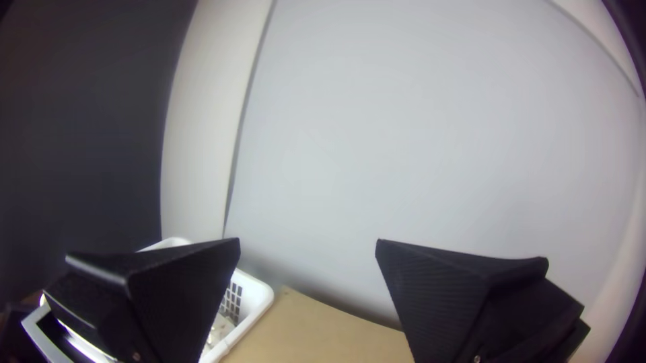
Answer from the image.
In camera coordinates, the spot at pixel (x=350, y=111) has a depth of 65.6 cm.
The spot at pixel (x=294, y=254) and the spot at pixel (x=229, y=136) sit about 51.0 cm from each other.
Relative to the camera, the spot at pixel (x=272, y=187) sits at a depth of 80.9 cm.
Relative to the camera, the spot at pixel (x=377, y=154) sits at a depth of 64.3 cm.
